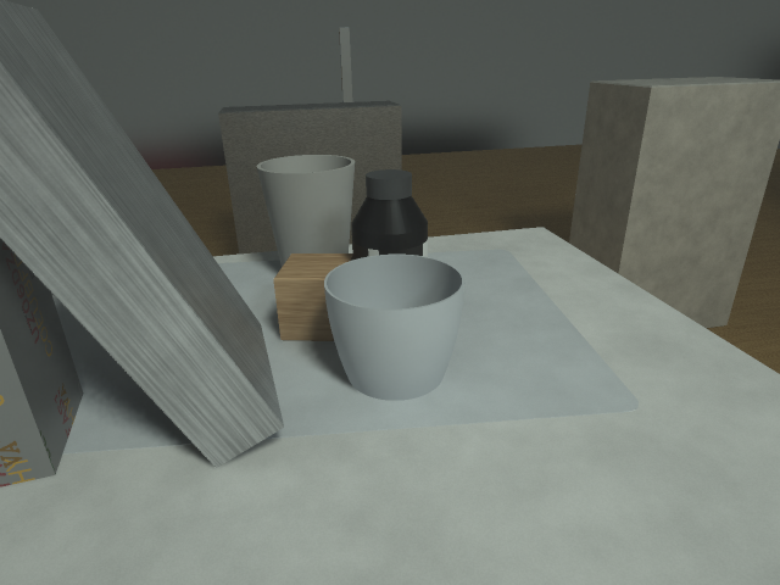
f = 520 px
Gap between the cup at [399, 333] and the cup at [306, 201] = 10 centimeters
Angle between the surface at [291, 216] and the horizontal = 83°
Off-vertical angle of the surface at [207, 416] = 0°
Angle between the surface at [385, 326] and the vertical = 3°
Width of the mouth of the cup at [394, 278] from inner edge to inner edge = 8 centimeters
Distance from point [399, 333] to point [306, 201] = 18 centimeters
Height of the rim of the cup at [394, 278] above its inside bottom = 6 centimeters
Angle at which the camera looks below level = 25°
